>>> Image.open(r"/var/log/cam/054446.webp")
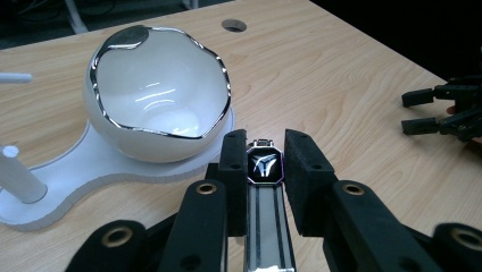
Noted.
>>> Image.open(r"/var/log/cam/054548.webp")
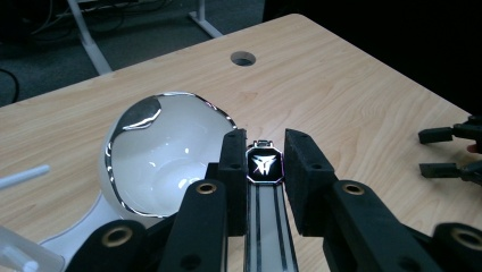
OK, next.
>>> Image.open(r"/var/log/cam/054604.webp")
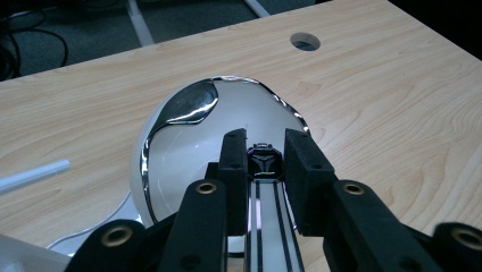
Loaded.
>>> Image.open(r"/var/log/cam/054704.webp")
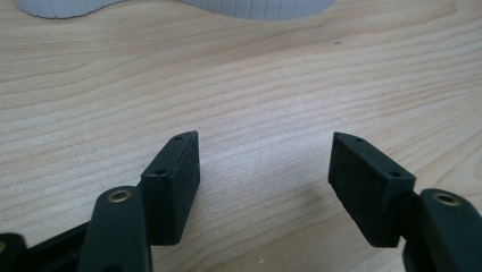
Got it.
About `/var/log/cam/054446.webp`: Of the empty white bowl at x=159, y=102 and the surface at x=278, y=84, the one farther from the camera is the surface at x=278, y=84.
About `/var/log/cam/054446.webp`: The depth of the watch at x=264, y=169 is 10.8 centimetres.
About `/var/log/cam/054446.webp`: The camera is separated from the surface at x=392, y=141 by 34.6 centimetres.
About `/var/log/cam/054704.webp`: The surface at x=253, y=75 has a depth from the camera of 14.4 centimetres.
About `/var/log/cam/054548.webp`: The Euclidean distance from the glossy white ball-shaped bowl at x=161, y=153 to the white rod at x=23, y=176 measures 12.2 centimetres.
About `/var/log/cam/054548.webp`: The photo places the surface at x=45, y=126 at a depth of 33.0 centimetres.
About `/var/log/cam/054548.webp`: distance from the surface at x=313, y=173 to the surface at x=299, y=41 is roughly 52.2 centimetres
